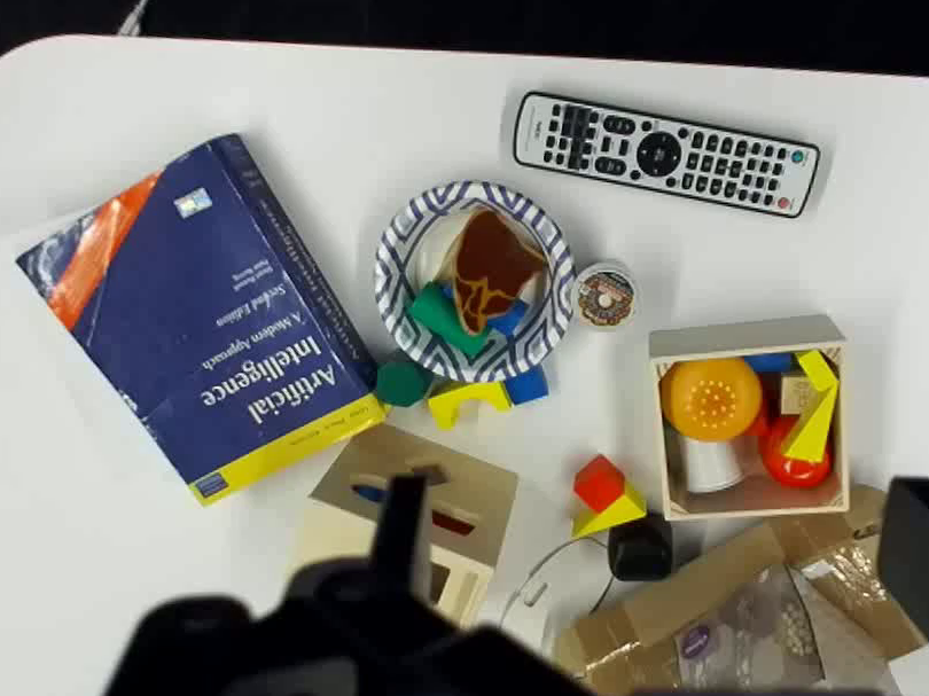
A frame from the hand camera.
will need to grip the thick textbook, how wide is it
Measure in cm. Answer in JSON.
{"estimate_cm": 19.2}
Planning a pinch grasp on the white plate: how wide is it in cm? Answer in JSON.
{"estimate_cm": 15.1}
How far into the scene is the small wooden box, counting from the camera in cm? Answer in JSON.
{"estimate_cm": 60.3}
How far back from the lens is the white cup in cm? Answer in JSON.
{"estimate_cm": 64.7}
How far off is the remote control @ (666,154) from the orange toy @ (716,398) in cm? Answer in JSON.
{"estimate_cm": 17.5}
